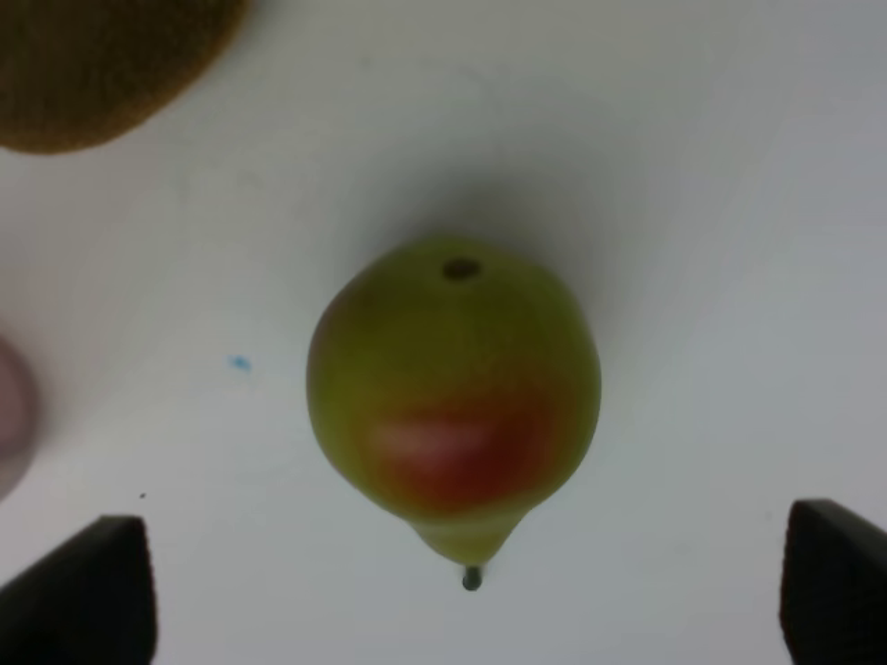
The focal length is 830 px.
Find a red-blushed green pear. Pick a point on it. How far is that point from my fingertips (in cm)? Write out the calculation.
Where the fingertips would meet: at (475, 552), depth ≈ 12.0 cm
Red-blushed green pear: at (453, 395), depth ≈ 16.8 cm
Forward = object depth - fingertip depth = 16.8 - 12.0 = 4.8 cm
Right of the fingertips ≈ -0.2 cm
Down from the fingertips ≈ -1.9 cm
Total distance = √(forward² + right² + down²) = √(4.8² + (-0.2)² + (-1.9)²) = 5.2 cm
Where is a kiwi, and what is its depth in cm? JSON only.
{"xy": [97, 63], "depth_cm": 17.4}
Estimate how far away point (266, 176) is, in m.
0.230
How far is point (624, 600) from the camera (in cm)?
26.1
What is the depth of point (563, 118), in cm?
21.8
